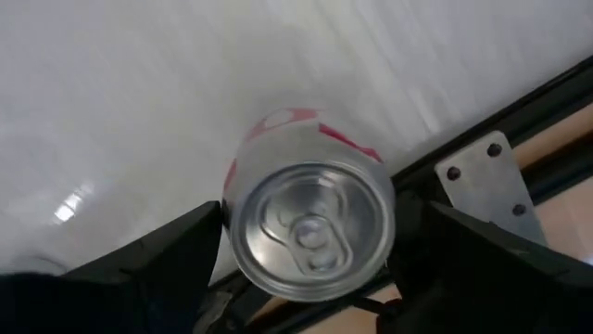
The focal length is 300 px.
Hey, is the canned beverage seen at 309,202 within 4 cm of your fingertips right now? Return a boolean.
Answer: True
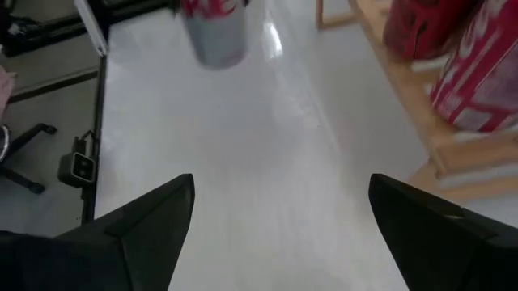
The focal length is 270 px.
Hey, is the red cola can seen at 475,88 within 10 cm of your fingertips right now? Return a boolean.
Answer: False
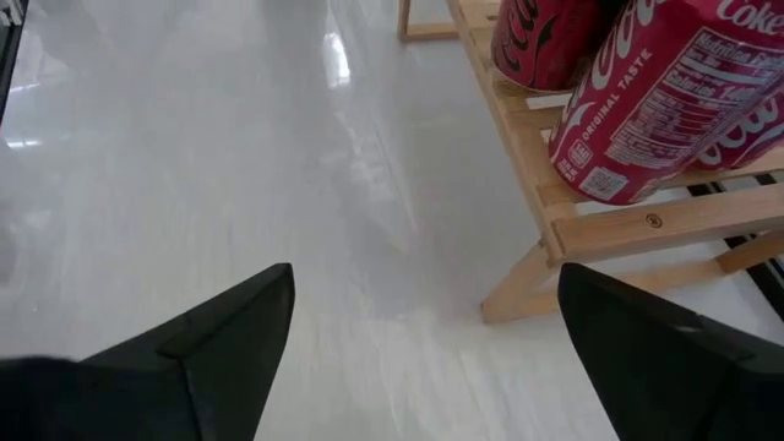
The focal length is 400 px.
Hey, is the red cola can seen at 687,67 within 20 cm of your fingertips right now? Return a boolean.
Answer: True
